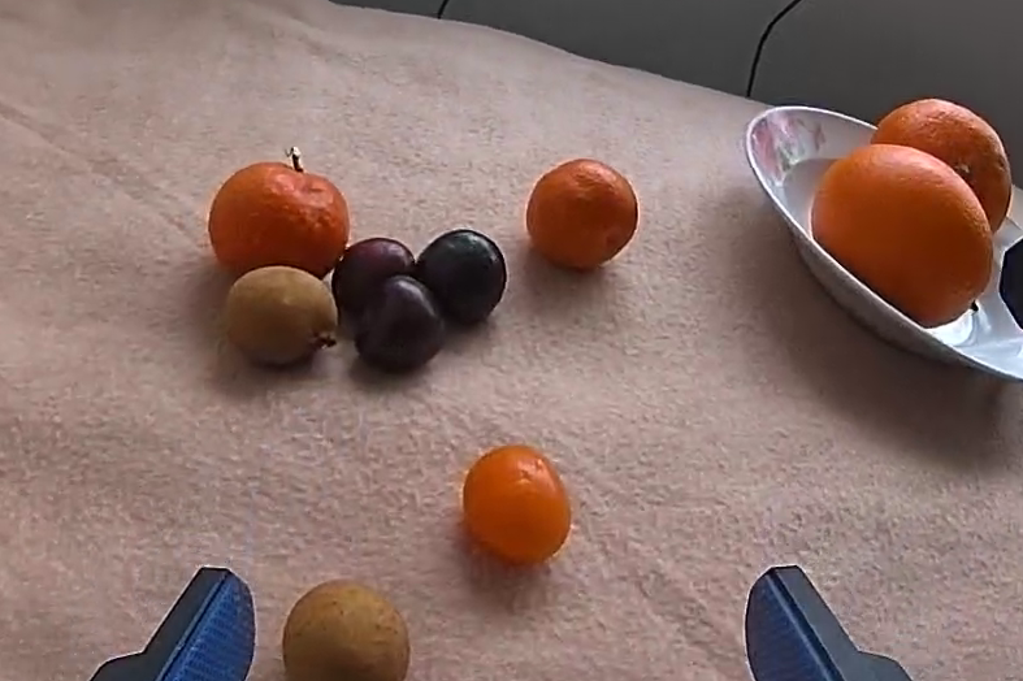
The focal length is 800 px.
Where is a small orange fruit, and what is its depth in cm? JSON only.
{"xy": [519, 513], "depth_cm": 17.1}
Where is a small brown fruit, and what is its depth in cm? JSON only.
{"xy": [346, 637], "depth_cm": 13.8}
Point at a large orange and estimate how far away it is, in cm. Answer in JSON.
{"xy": [894, 215], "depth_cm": 25.5}
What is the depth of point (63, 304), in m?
0.202
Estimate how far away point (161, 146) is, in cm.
26.1
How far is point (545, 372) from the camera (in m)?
0.233
